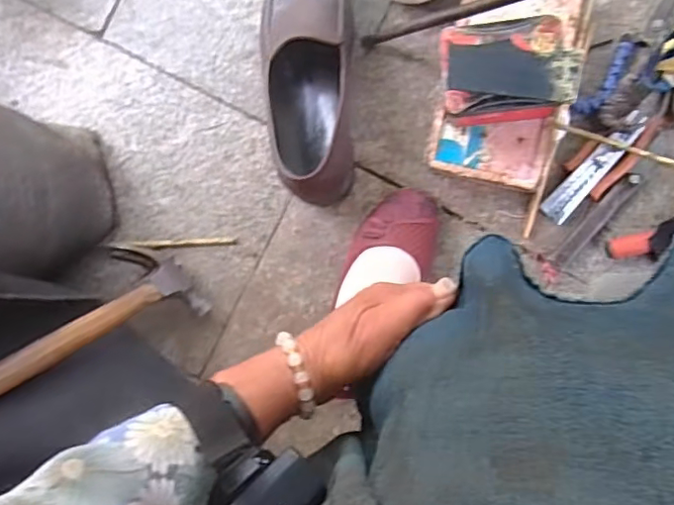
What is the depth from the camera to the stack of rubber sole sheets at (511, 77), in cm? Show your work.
Edge pixels: (440, 66), (582, 66)
Actual size across the view ≈ 13.5 cm
Size in pixels = 582 − 440 = 142 px
Focal length ≈ 560 px
Depth = focal length × actual size / size in pixels = 560 × 13.5 / 142 = 53.2 cm
